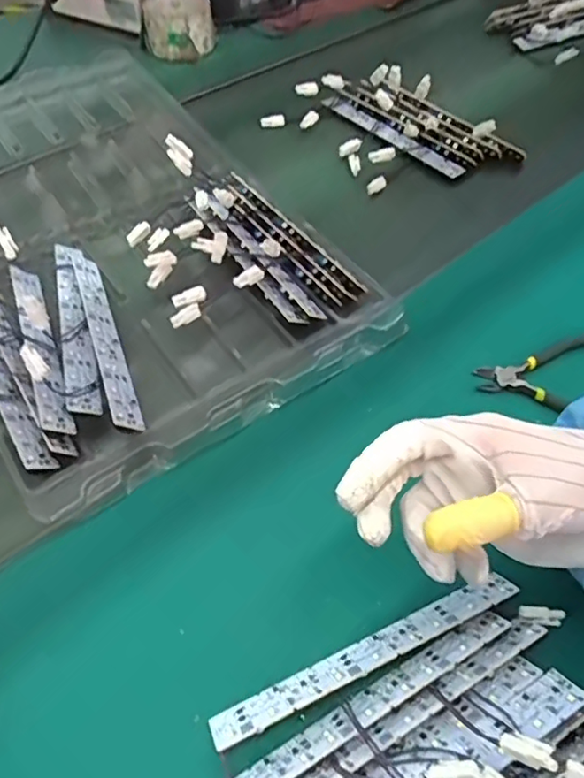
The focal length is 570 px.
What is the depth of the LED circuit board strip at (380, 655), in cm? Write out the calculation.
Endpoints: (212, 737), (511, 583)
Physical span ≈ 19.4 cm
Span in the image = sqrt((511 - 212)^2 + (737 - 583)^2) = 336 px
Depth = focal length * physical span / span in the image = 570 * 19.4 / 336 = 32.9 cm
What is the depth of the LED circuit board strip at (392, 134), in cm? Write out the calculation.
Endpoints: (326, 98), (460, 176)
Physical span ≈ 17.2 cm
Span in the image = sqrt((460 - 326)^2 + (176 - 98)^2) = 155 px
Depth = focal length * physical span / span in the image = 570 * 17.2 / 155 = 63.3 cm
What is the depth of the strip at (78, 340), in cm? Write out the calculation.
Endpoints: (68, 247), (85, 414)
Physical span ≈ 13.4 cm
Span in the image = sqrt((85 - 68)^2 + (414 - 247)^2) = 168 px
Depth = focal length * physical span / span in the image = 570 * 13.4 / 168 = 45.5 cm
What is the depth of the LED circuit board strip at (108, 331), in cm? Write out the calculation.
Endpoints: (79, 251), (131, 430)
Physical span ≈ 14.5 cm
Span in the image = sqrt((131 - 79)^2 + (430 - 251)^2) = 186 px
Depth = focal length * physical span / span in the image = 570 * 14.5 / 186 = 44.4 cm
